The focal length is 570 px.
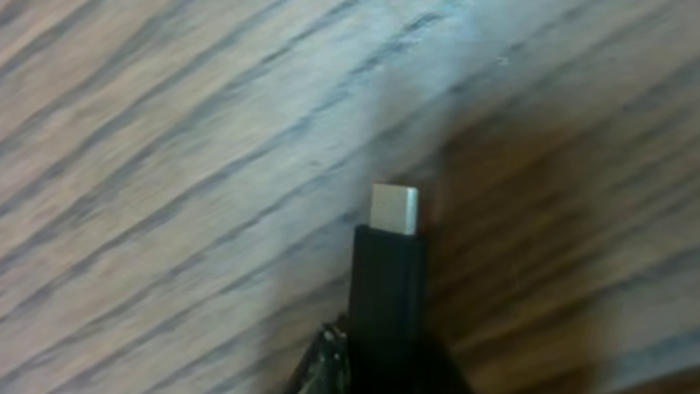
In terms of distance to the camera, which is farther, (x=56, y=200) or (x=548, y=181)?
(x=56, y=200)

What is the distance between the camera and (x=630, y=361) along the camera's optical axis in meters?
0.094

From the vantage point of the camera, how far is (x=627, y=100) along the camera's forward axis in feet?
0.293

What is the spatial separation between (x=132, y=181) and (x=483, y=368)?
0.240 feet

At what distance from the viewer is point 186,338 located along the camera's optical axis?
0.367 feet

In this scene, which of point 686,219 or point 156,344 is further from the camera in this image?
point 156,344

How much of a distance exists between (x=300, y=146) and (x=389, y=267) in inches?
1.18

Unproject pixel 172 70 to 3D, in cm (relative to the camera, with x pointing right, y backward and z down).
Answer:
(-3.3, -10.6, -2.3)

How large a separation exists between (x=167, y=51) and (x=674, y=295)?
9.9 cm

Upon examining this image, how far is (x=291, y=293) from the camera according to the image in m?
0.106

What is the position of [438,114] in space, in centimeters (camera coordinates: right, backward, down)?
(1.5, -9.7, -1.4)

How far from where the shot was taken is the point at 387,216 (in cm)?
8.9

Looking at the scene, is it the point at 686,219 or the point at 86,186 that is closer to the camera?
the point at 686,219

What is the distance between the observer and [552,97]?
0.302 feet

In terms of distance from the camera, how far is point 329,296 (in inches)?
4.11

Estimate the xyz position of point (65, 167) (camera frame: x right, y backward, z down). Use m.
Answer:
(-0.054, -0.113, -0.006)

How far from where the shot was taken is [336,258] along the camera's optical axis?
103 millimetres

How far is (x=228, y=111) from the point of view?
0.344 feet

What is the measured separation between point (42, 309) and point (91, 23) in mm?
57

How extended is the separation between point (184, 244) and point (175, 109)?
2.5cm
